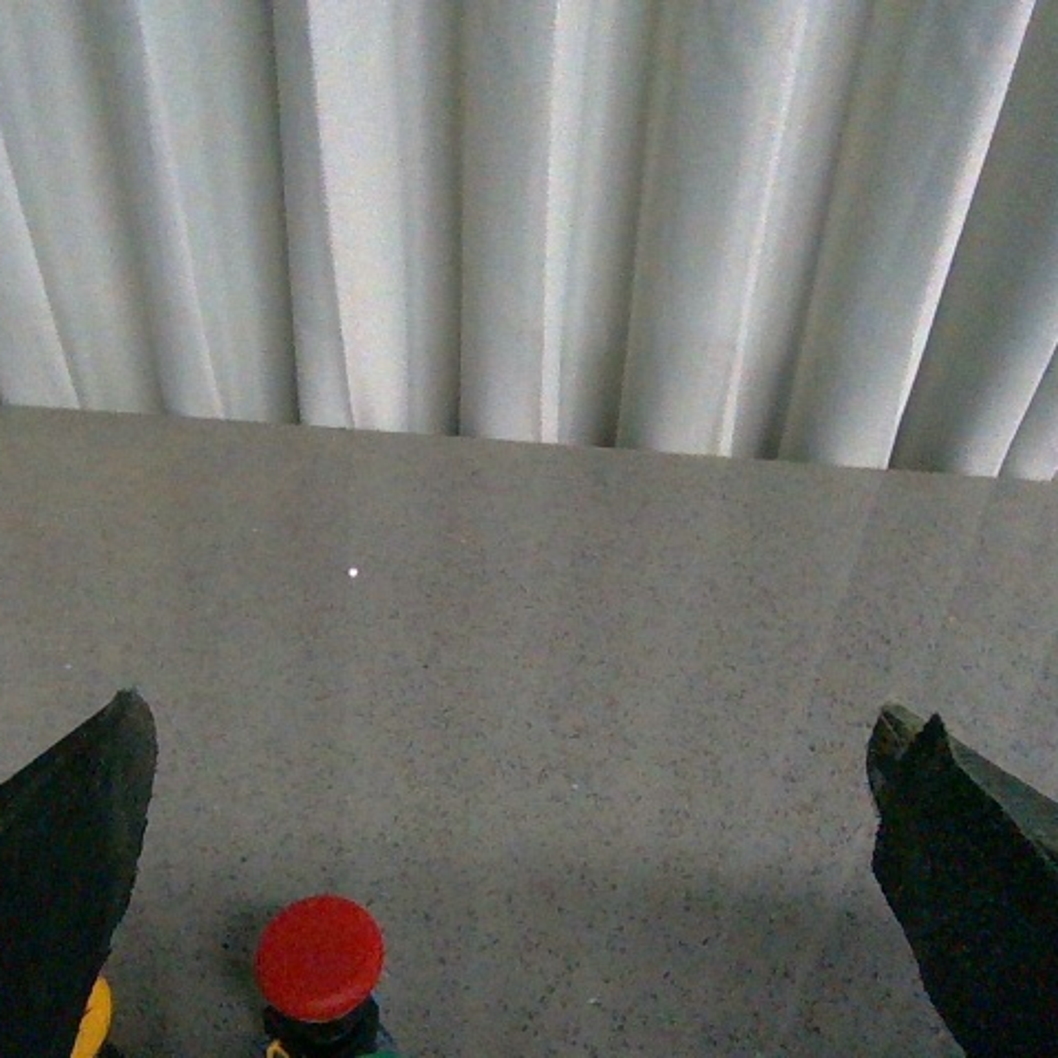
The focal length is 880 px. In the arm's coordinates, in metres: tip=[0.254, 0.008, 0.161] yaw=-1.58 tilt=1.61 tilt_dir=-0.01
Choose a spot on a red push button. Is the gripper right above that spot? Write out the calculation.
Red push button: pixel (318, 959)
Where the gripper would land: below the image
Gap right in the image ~ -0.036 m
Gap up in the image ~ 0.088 m
Image right, in the arm's axes = (cos(yaw), sin(yaw)) = (cos(-1.58), sin(-1.58)) = (-0.009, -1.000)
Image up, in the arm's axes = (-sin(yaw), cos(yaw)) = (1.000, -0.009)
Move = gap right * image right + gap up * image up = -0.036 * (-0.009, -1.000) + 0.088 * (1.000, -0.009) = (0.088, 0.035) m
Goal = tip + move = (0.254, 0.008) + (0.088, 0.035) = (0.342, 0.043) m
Length of the move = sqrt(0.088**2 + 0.035**2) = 0.095 m
Lined up (within 0.02 m)? 0.095 >= 0.02, so no
